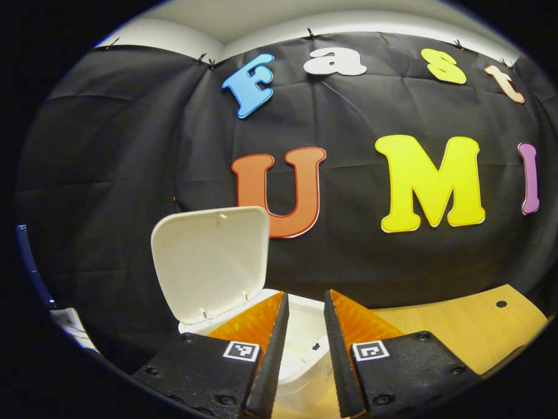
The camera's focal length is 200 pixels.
(1) What's the range from the camera to the spot at <239, 185>? Measure in inches. Roughly is fine. Return JSON.
Solution: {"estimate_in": 24}
(2) How far is the spot at <167, 242> from me, looking through this camera? Measure in inches. Roughly is fine. Return JSON.
Solution: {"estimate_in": 7}
(3) How much is the distance from the spot at <167, 242> to the lid @ <208, 262>? Measure in inches. Roughly is fine. Return JSON.
Solution: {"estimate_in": 3}
(4) Is the lid @ <208, 262> at a shallower depth than the spot at <317, 282>? Return JSON.
Solution: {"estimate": true}
(5) What's the z-distance of the spot at <372, 232> from the camera? Measure in inches. Roughly is fine. Return JSON.
Solution: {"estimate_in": 18}
(6) I need to know if the spot at <160, 150> is closer than 35 inches to the camera. Return JSON.
Solution: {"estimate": true}
(7) Which is the closer of the two, the spot at <153, 201> or the spot at <442, 183>? Return JSON.
Solution: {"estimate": "spot at <442, 183>"}
